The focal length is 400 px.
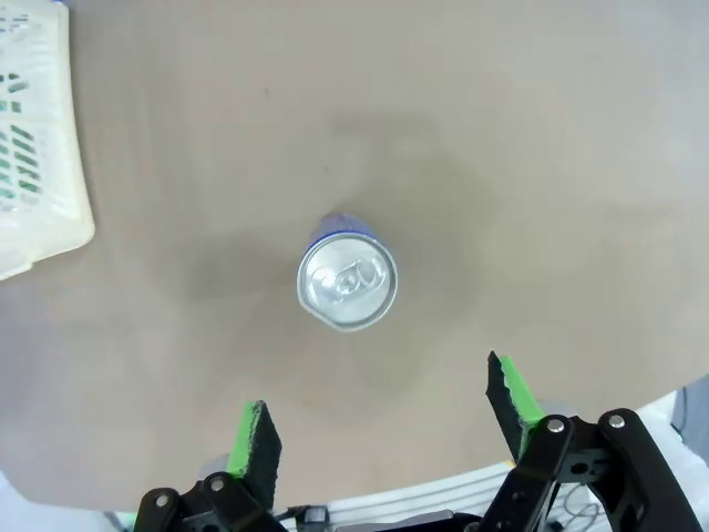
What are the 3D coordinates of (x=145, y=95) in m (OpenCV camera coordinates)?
(-0.186, -0.162, 0.283)

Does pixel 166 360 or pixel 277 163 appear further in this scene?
pixel 166 360

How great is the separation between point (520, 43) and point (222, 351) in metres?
0.390

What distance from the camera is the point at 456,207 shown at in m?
0.330

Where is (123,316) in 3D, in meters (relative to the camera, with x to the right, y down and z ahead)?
(-0.228, 0.030, 0.336)

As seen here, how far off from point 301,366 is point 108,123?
286 mm

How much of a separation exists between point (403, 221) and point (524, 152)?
125 mm

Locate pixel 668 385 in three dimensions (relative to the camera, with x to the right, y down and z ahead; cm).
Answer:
(40.3, 13.2, 40.7)

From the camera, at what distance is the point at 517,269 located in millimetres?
349

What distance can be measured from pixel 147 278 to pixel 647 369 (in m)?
0.557

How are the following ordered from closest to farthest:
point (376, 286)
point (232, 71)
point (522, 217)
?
1. point (376, 286)
2. point (232, 71)
3. point (522, 217)

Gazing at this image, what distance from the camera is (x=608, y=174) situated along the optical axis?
1.079 feet

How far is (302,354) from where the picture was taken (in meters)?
0.357

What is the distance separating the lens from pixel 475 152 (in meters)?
0.318

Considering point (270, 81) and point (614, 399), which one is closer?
point (270, 81)

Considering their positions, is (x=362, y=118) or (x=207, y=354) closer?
(x=362, y=118)

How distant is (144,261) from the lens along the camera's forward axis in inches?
12.73

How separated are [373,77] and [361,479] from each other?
1.297 ft

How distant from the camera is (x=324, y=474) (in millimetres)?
397

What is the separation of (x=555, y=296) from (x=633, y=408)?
218 millimetres

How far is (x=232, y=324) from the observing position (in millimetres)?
345

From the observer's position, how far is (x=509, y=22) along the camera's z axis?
28.6cm

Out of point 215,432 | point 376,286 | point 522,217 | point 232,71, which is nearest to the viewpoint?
point 376,286
